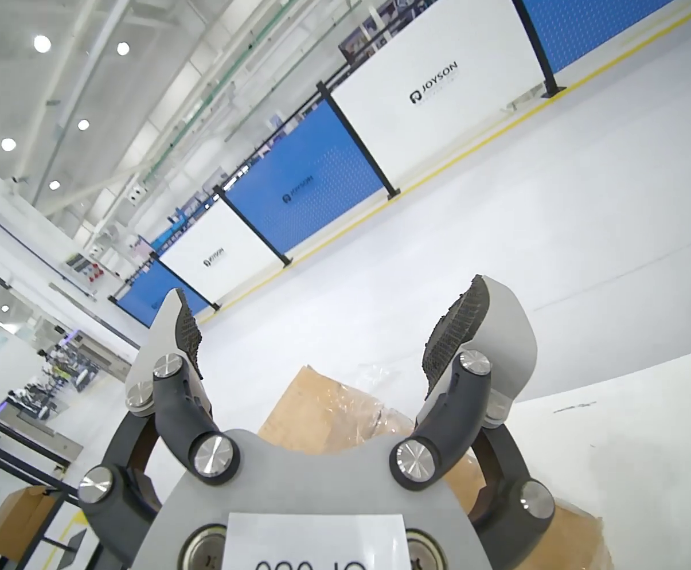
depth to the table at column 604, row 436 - 0.24 meters.
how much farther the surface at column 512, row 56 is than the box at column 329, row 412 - 1.67 meters.
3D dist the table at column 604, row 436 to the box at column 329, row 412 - 0.24 meters.
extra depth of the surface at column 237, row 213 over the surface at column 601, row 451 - 2.53 meters.
